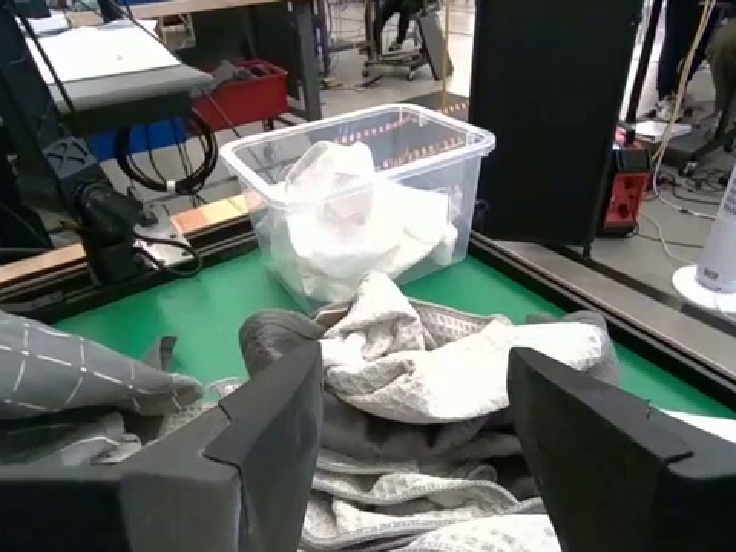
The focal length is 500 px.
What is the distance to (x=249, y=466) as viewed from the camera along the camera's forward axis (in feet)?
0.206

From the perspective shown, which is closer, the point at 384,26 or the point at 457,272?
the point at 457,272

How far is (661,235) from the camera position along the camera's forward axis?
2228 mm

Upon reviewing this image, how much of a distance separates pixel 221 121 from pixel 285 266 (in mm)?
2280

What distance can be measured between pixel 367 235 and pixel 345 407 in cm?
24.3

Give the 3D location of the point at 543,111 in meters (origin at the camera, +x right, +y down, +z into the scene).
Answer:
(0.651, -0.611, 1.826)

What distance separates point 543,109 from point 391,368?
180.0cm

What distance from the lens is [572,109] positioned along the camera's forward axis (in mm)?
1805

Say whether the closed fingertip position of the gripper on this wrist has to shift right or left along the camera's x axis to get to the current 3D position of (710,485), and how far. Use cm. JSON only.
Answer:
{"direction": "right", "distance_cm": 2.6}

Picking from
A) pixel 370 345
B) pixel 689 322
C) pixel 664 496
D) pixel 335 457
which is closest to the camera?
pixel 664 496

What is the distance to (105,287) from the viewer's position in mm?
574

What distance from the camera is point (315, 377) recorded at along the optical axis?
0.313 feet

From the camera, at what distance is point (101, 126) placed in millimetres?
815

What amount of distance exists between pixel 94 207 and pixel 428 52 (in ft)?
14.576

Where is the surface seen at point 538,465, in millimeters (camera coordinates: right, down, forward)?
(32, 35, 92)

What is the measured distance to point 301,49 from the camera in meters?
2.640

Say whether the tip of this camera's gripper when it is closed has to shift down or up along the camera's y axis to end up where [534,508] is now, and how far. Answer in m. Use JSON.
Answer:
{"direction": "down", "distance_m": 0.094}

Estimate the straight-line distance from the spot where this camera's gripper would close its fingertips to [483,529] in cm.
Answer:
15.1

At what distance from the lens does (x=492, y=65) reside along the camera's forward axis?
176.3cm

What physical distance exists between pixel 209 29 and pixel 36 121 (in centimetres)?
285.0

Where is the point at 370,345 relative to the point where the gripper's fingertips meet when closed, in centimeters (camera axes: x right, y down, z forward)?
(-1.0, 2.9, 22.8)

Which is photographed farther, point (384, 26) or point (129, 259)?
point (384, 26)

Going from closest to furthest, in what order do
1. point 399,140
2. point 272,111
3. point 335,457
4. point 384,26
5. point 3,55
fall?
point 335,457 → point 3,55 → point 399,140 → point 272,111 → point 384,26

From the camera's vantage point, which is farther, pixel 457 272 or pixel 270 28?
pixel 270 28

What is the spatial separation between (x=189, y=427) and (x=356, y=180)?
401 mm

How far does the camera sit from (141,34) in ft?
3.471

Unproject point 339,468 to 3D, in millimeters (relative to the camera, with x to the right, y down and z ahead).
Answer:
(-16, 108, 277)
